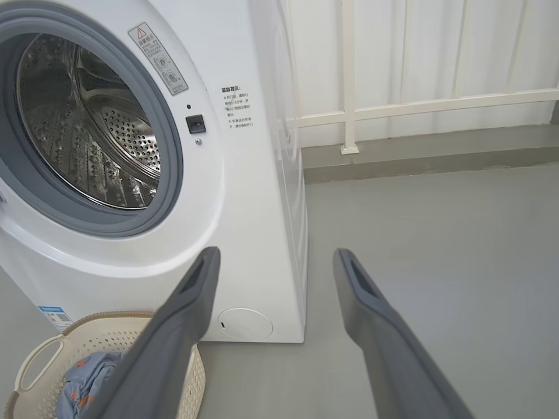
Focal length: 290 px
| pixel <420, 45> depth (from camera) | 39.6 inches. |
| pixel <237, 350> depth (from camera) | 22.7 inches. |
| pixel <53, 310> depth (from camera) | 23.2 inches. |
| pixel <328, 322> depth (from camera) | 23.9 inches. |
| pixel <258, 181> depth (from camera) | 14.4 inches. |
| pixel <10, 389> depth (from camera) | 21.8 inches. |
